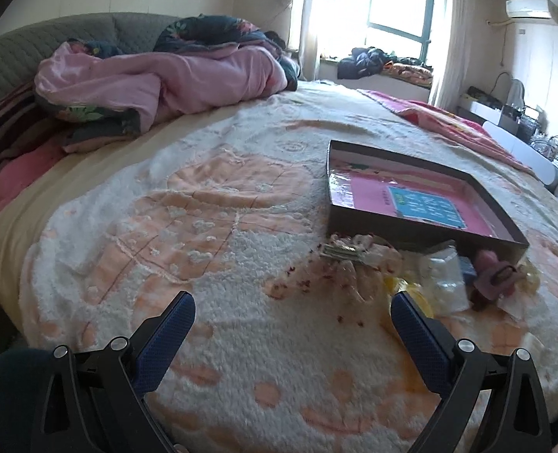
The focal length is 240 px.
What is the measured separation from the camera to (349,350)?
0.148 m

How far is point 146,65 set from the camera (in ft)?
1.611

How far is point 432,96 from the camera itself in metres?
2.109

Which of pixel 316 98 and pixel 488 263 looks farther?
pixel 316 98

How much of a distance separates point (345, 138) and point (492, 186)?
1.376ft

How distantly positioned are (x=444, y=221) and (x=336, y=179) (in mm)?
173

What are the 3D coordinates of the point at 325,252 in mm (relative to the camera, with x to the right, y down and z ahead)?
(35, 20, 178)

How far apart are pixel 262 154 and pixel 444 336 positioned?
40.8cm

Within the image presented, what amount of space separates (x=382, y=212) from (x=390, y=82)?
282.7cm

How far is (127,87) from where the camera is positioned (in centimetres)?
46.0

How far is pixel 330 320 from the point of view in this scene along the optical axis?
0.166 metres

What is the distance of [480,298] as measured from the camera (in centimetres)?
15.6

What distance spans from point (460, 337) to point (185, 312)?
0.209 m

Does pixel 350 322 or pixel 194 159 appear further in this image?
pixel 194 159

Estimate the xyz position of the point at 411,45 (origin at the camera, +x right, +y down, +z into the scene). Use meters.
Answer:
(1.798, -2.541, 2.235)

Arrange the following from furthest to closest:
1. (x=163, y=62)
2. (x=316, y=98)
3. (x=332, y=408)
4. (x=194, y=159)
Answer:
(x=316, y=98), (x=163, y=62), (x=194, y=159), (x=332, y=408)

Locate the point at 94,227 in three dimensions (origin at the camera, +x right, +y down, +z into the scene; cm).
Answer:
(-22.0, 0.1, 22.4)

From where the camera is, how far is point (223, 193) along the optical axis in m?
0.293

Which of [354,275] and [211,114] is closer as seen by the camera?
[354,275]

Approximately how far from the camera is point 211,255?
21.8 cm

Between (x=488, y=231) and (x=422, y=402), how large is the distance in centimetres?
30.3

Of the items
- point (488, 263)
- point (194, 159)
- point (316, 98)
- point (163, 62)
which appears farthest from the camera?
point (316, 98)

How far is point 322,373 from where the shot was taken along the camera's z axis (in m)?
0.136
